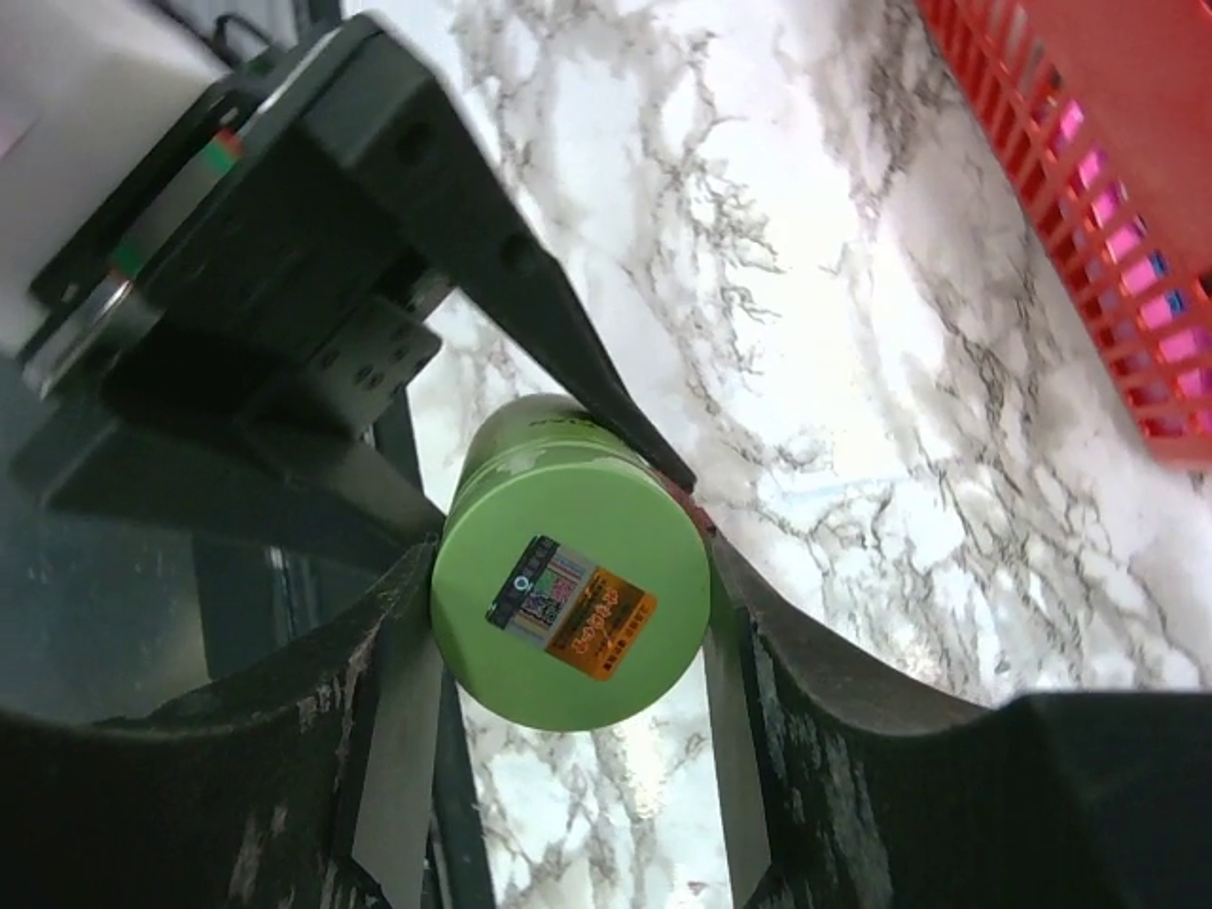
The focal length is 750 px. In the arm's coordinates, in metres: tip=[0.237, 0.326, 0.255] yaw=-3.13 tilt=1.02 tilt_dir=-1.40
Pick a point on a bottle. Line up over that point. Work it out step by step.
Bottle: at (570, 569)
Where the gripper would land: (580, 556)
Offset right in the image ≈ 0.005 m
Offset up in the image ≈ -0.002 m
Image right, in the arm's axes = (cos(yaw), sin(yaw)) = (cos(-3.13), sin(-3.13)) = (-1.000, -0.012)
Image up, in the arm's axes = (-sin(yaw), cos(yaw)) = (0.012, -1.000)
Move = offset right * image right + offset up * image up = 0.005 * (-1.000, -0.012) + (-0.002) * (0.012, -1.000) = (-0.005, 0.002) m
Goal = tip + move = (0.237, 0.326) + (-0.005, 0.002) = (0.232, 0.328) m
Length of the move = sqrt((-0.005)^2 + 0.002^2) = 0.005 m
Lined up before moving (within 0.02 m)? 0.005 < 0.02, so yes
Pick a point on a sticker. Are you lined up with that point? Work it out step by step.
Sticker: at (570, 606)
Where the gripper would land: (580, 556)
Offset right in the image ≈ 0.004 m
Offset up in the image ≈ -0.009 m
Image right, in the arm's axes = (cos(yaw), sin(yaw)) = (cos(-3.13), sin(-3.13)) = (-1.000, -0.012)
Image up, in the arm's axes = (-sin(yaw), cos(yaw)) = (0.012, -1.000)
Move = offset right * image right + offset up * image up = 0.004 * (-1.000, -0.012) + (-0.009) * (0.012, -1.000) = (-0.004, 0.009) m
Goal = tip + move = (0.237, 0.326) + (-0.004, 0.009) = (0.233, 0.335) m
Length of the move = sqrt((-0.004)^2 + 0.009^2) = 0.010 m
Lined up (within 0.02 m)? 0.010 < 0.02, so yes
